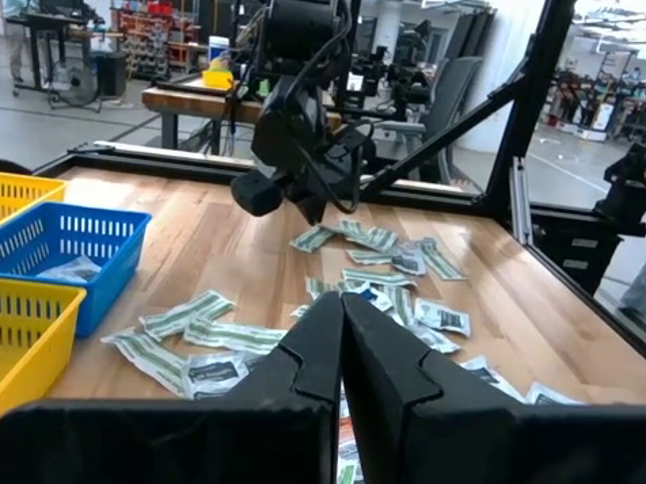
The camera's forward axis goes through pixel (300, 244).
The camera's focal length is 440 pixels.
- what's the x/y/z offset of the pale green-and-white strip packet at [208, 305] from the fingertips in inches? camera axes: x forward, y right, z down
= (12.0, -3.8, 1.5)
